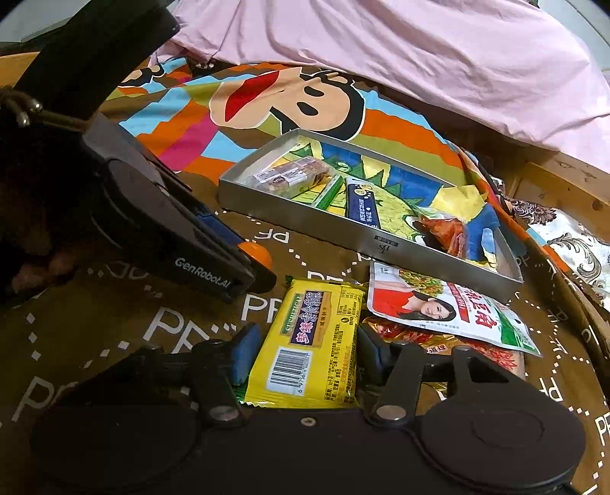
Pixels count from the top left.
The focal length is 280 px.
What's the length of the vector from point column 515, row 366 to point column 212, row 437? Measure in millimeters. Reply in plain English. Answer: As the crow flies, point column 515, row 366 to point column 212, row 437 is 182 mm.
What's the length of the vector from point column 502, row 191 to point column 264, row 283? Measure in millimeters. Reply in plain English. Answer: As the crow flies, point column 502, row 191 to point column 264, row 283 is 615 mm.
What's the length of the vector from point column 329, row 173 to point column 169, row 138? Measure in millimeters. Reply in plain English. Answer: As the crow flies, point column 329, row 173 to point column 169, row 138 is 222 mm.
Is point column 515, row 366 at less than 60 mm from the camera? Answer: no
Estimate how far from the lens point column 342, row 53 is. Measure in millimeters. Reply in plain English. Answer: The photo places point column 342, row 53 at a depth of 594 mm.
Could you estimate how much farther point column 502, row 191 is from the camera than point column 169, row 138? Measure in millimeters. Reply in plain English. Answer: The front-to-back separation from point column 169, row 138 back to point column 502, row 191 is 217 mm.
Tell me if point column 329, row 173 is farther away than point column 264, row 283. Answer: yes
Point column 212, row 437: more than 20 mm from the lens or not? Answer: yes
